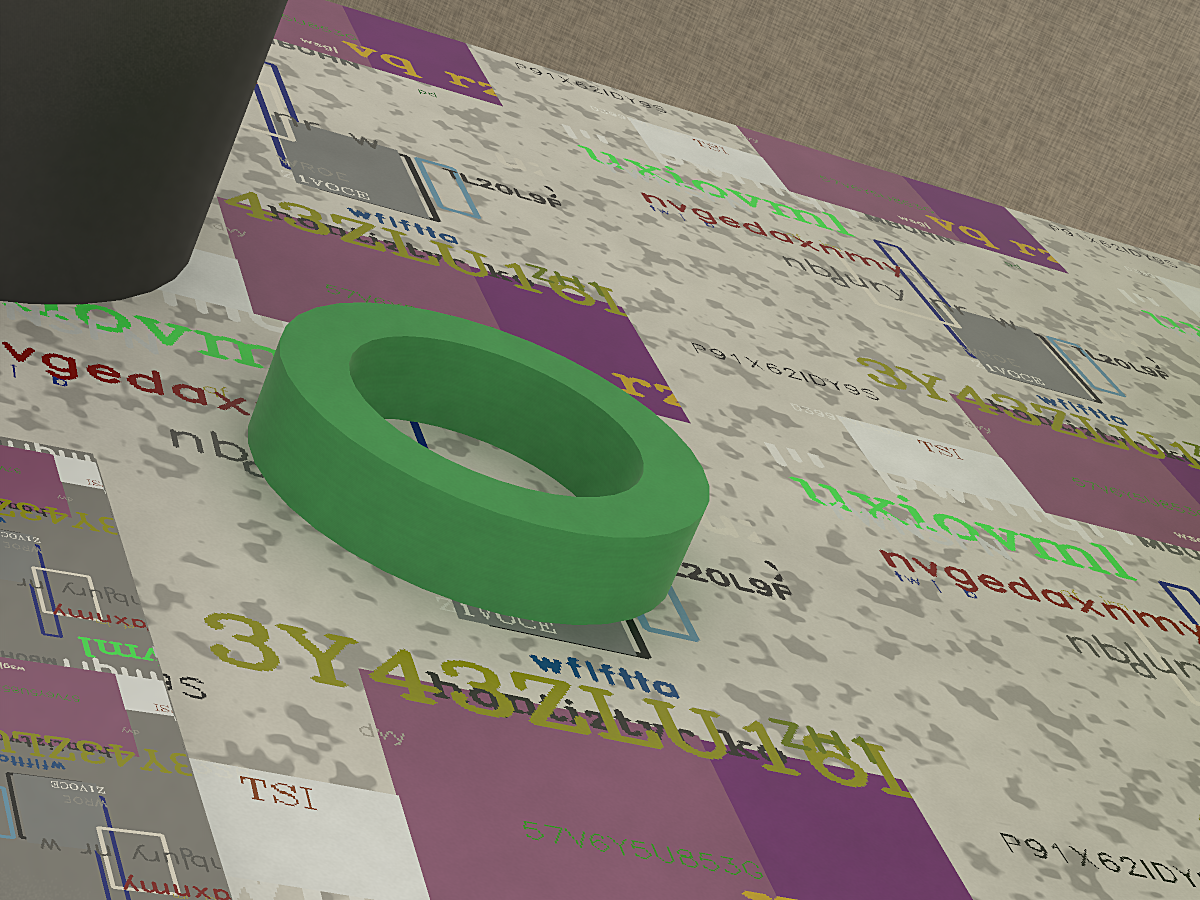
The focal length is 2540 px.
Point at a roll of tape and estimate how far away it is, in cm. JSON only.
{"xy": [459, 507], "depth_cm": 56.3}
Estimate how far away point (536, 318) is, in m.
0.754
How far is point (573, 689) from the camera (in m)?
0.556
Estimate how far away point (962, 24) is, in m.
3.366
